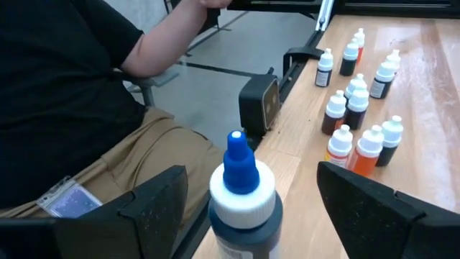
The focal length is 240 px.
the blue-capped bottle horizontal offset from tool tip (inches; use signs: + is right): -0.2
